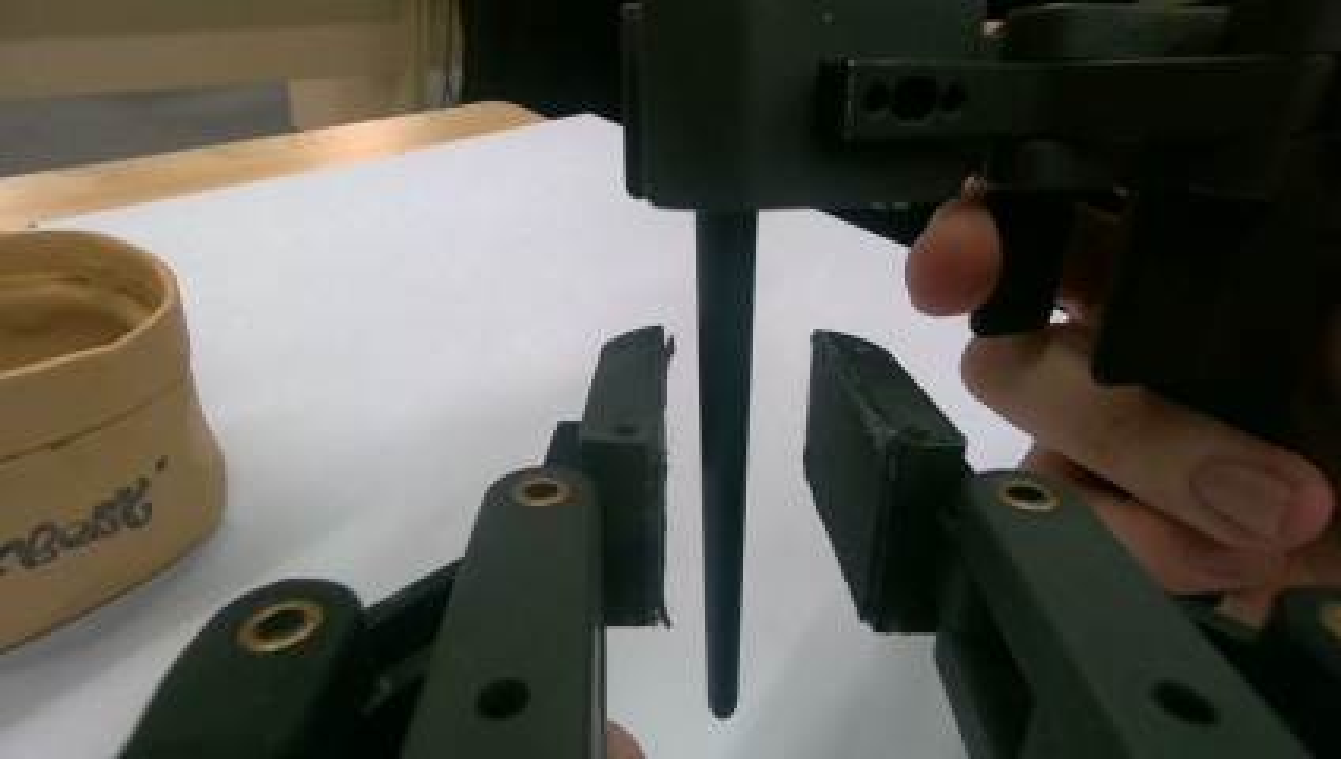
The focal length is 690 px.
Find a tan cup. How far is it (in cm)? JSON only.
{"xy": [109, 450], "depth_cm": 15.8}
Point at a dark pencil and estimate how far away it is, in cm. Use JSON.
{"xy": [722, 241], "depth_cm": 7.6}
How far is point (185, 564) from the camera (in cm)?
19.4
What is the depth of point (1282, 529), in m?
0.11
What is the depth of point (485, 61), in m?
1.41
